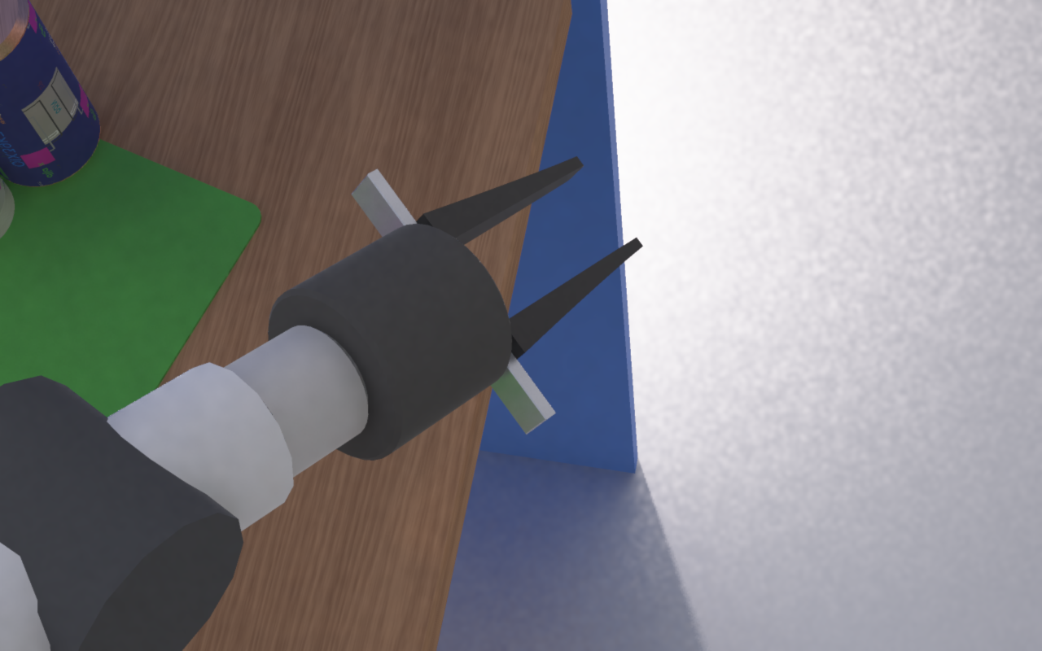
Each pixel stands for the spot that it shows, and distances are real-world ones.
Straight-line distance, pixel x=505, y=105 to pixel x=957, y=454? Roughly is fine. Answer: 104 centimetres.
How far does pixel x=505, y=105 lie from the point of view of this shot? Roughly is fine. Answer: 92 centimetres.
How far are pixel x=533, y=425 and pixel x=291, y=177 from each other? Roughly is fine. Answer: 34 centimetres.
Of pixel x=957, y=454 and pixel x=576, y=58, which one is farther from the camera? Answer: Pixel x=957, y=454.
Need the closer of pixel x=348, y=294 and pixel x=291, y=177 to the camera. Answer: Pixel x=348, y=294.
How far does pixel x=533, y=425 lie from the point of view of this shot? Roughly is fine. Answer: 63 centimetres.
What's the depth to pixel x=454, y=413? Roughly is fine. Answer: 84 centimetres.
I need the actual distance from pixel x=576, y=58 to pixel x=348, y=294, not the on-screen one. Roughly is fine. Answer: 54 centimetres.
